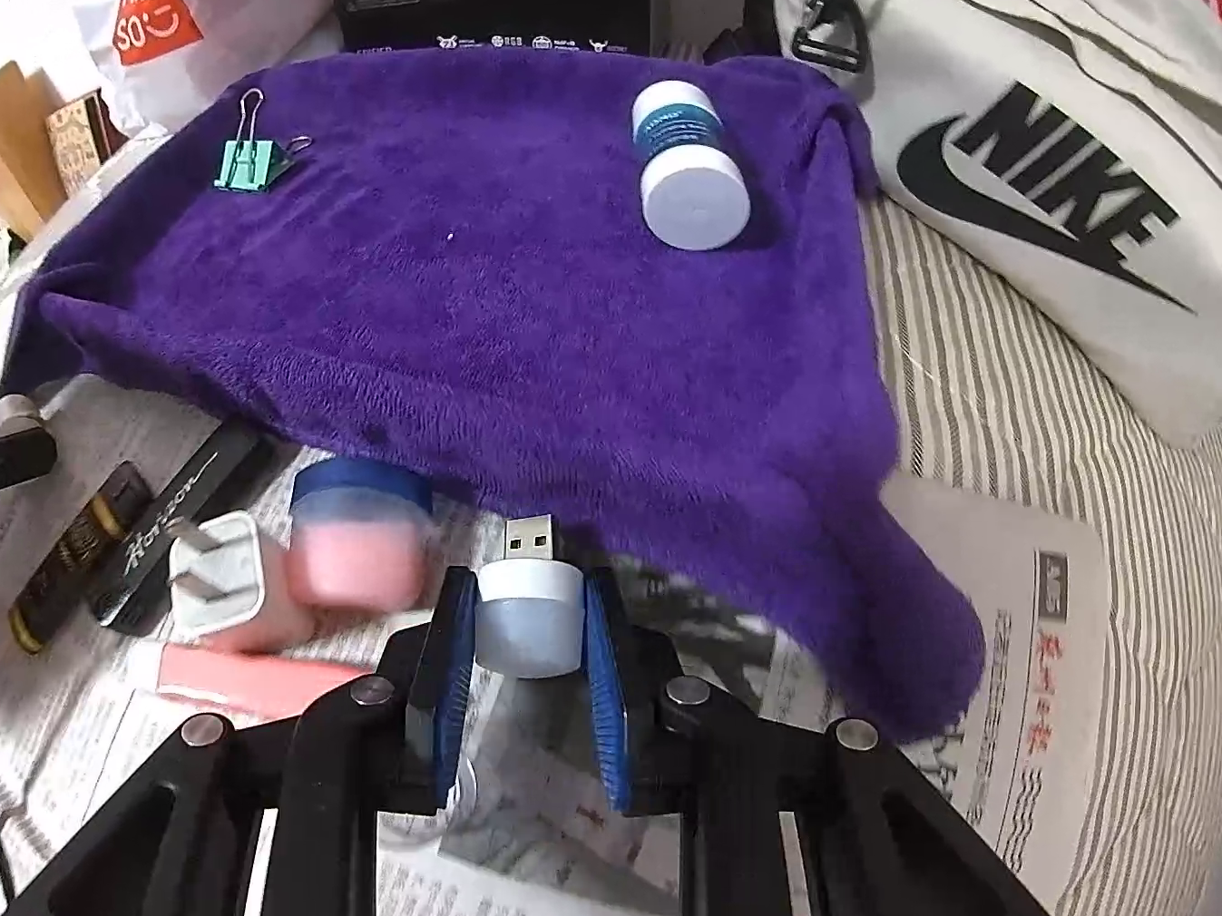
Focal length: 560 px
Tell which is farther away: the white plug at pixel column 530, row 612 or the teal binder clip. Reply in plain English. I think the teal binder clip.
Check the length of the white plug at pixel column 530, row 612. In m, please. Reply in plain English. It measures roughly 0.035 meters.
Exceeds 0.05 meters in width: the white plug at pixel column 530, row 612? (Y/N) N
